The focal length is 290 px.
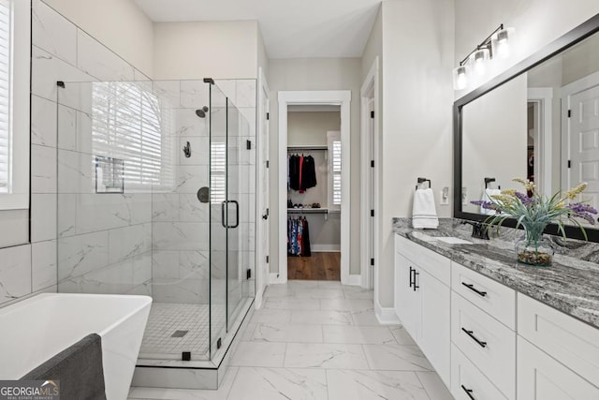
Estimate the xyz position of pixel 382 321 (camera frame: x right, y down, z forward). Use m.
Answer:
(0.76, 1.12, 2.71)

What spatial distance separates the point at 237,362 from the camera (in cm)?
207

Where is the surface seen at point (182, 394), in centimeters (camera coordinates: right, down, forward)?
(-70, 115, 174)

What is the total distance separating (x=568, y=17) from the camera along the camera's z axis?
1.53m

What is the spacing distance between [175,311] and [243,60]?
2470 mm

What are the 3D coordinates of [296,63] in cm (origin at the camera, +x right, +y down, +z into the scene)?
(-4, -177, 382)

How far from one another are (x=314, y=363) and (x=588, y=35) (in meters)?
2.41

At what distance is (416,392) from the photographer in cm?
175

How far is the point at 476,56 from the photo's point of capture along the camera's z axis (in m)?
2.22

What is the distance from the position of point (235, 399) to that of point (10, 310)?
4.03 feet

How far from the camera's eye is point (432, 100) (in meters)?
2.67

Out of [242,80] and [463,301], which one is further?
[242,80]

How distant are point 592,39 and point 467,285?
4.31 feet

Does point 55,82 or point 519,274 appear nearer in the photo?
point 519,274

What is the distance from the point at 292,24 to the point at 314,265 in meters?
3.46

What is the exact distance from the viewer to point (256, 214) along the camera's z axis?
3.15m

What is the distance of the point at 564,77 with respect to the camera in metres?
1.54

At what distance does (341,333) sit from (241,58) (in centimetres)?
283

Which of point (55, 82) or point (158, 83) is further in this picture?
point (158, 83)

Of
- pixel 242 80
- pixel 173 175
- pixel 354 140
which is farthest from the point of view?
pixel 354 140

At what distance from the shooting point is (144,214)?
2391mm

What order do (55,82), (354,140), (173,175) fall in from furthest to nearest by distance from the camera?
(354,140), (173,175), (55,82)

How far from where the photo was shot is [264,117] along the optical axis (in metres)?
3.43
